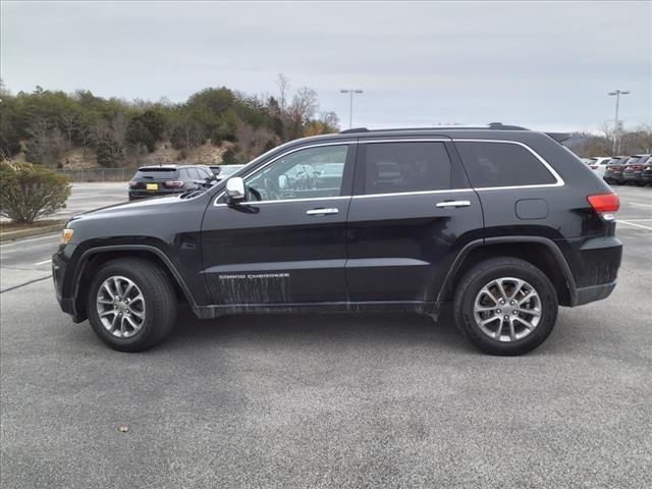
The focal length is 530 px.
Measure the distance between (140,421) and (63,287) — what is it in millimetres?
1767

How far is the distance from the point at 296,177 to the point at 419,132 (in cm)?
109

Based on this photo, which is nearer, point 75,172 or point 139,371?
point 139,371

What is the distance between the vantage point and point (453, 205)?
165 inches

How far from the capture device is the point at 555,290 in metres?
4.38

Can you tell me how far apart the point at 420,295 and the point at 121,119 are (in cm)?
6818

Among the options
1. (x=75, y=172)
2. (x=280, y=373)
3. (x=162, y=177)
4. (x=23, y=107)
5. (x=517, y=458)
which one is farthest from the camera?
(x=23, y=107)

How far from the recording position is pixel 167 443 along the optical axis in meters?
3.14

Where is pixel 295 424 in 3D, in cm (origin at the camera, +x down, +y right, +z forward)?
(112, -19, 332)

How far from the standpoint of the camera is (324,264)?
4293 mm

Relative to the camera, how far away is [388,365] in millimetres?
4184

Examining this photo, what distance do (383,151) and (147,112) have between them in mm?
67636

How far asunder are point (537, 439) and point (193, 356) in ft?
9.01

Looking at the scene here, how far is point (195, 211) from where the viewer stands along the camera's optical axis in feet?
14.4

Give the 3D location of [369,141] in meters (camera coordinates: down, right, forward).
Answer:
(-0.86, 0.36, 4.43)

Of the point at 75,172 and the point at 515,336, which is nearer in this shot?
the point at 515,336

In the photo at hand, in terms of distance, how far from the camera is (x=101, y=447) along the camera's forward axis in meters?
3.11

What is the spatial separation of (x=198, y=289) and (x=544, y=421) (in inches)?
109

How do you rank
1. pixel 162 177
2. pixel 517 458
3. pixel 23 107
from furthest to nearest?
pixel 23 107
pixel 162 177
pixel 517 458

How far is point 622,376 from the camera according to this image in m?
3.89

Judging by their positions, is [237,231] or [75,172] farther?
[75,172]

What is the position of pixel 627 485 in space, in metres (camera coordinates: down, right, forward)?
(1.18, 1.48, 2.62)

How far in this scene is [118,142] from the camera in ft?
206
